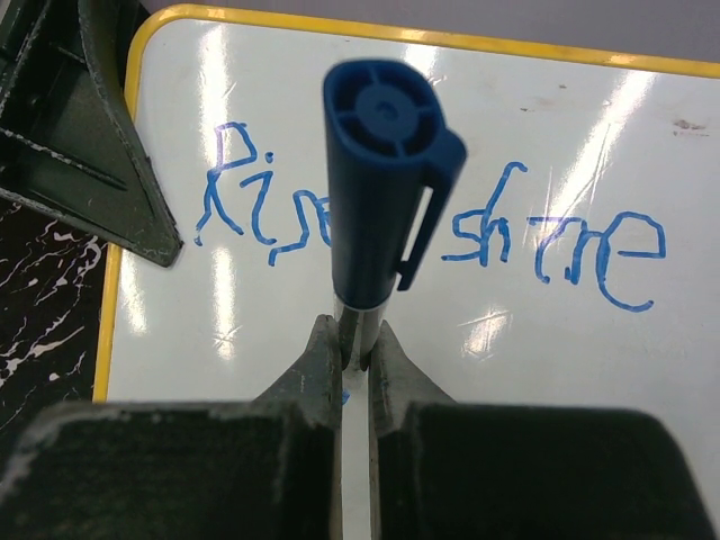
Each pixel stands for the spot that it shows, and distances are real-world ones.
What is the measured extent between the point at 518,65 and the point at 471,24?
40.6 cm

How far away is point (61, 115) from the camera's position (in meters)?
0.178

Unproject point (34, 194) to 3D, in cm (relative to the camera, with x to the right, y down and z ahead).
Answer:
(-13.8, -3.4, 18.2)

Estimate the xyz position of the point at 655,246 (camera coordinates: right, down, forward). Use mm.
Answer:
(122, -12, 184)

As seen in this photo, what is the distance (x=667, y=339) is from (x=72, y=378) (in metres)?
0.341

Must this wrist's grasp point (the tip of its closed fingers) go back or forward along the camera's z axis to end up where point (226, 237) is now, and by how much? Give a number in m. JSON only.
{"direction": "forward", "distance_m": 0.043}

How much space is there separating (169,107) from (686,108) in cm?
22.0

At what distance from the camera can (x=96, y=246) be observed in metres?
0.359

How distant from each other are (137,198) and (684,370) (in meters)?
0.242

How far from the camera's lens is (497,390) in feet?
0.618

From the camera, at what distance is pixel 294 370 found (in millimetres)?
100

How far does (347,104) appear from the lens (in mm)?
46

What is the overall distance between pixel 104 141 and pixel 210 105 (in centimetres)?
4.6

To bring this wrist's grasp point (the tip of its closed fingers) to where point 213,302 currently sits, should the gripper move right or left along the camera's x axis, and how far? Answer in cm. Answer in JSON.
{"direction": "left", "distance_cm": 6.4}

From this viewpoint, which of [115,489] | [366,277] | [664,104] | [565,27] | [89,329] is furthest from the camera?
[565,27]

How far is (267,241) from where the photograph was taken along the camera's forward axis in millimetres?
191

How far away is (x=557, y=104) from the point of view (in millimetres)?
184

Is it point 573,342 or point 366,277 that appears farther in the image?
point 573,342

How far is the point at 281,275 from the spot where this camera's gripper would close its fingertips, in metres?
0.058

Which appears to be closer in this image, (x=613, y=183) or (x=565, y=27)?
(x=613, y=183)

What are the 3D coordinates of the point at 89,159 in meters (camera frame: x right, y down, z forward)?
(-0.114, -0.048, 0.181)

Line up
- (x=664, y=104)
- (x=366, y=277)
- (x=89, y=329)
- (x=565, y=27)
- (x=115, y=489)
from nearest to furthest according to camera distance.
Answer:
(x=115, y=489) < (x=366, y=277) < (x=664, y=104) < (x=89, y=329) < (x=565, y=27)

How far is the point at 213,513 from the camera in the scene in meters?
0.034

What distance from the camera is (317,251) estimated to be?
0.191 metres

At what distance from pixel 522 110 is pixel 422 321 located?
98 mm

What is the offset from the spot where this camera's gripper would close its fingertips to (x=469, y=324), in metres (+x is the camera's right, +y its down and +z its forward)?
(0.047, 0.002, 0.039)

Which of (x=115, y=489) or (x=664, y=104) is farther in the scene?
(x=664, y=104)
